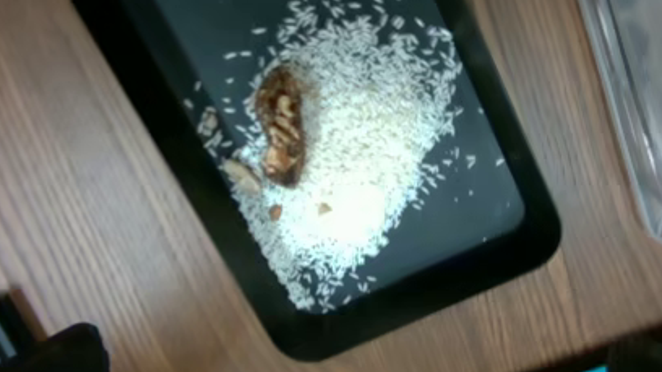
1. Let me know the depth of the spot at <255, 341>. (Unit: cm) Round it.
37 cm or so.
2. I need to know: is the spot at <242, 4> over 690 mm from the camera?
No
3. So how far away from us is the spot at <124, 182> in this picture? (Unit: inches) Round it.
14 in from the camera.
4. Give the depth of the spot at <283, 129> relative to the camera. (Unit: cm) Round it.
It's 31 cm away.
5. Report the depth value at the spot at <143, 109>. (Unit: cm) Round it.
Looks like 32 cm.
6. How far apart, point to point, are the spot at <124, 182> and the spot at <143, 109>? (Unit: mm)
That's roughly 56 mm.
